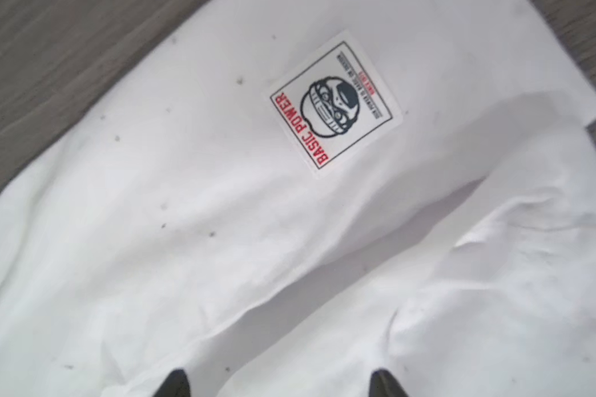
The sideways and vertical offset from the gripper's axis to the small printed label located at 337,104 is 0.9 in right and 1.5 in up.
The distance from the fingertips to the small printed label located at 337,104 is 3.9 in.
